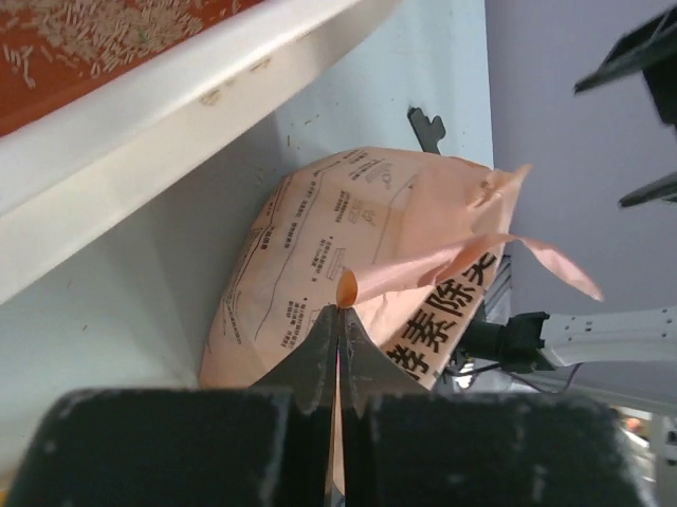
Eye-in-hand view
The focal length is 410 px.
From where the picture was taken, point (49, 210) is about five inches away.
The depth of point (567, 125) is thirty-one inches.
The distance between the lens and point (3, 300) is five inches.
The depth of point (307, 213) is ten inches.
